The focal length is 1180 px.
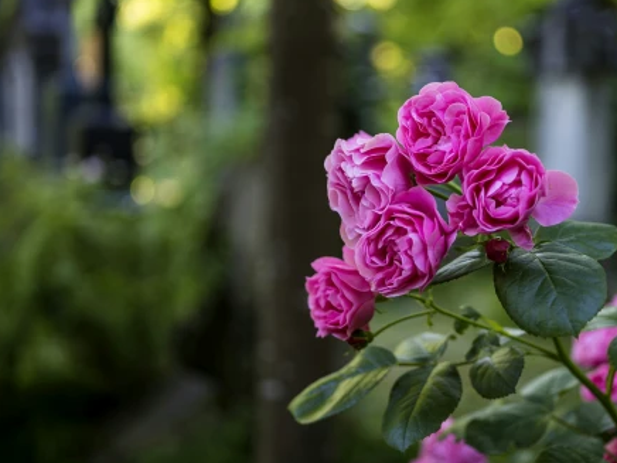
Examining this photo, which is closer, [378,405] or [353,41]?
[378,405]

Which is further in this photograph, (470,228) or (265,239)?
(265,239)

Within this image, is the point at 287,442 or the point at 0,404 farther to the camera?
the point at 0,404

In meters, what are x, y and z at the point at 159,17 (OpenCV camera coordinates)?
(-2.80, -4.02, 22.28)

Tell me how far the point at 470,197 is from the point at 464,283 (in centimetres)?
847

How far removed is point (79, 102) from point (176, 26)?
13.1 m

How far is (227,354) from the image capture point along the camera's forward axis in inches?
276

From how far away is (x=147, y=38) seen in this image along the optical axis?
24799 millimetres

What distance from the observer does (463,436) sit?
161cm

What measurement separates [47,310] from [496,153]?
542 cm

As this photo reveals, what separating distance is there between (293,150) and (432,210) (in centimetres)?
228

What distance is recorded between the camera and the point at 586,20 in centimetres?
926

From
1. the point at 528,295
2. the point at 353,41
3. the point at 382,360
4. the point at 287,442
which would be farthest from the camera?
the point at 353,41

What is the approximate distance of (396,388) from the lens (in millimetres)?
1361

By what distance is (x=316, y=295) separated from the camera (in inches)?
51.7

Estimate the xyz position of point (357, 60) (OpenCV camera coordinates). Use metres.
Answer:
(0.39, -1.38, 9.49)

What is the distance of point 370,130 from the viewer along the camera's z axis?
28.0 ft

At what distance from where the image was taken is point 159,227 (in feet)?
22.7

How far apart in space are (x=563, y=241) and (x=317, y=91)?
7.30ft

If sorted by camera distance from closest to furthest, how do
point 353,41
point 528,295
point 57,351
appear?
point 528,295, point 57,351, point 353,41

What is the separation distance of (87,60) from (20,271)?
15.5 m

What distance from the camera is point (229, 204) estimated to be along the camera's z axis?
293 inches

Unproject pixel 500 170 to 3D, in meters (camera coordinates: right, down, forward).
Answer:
(0.20, -0.06, 1.20)
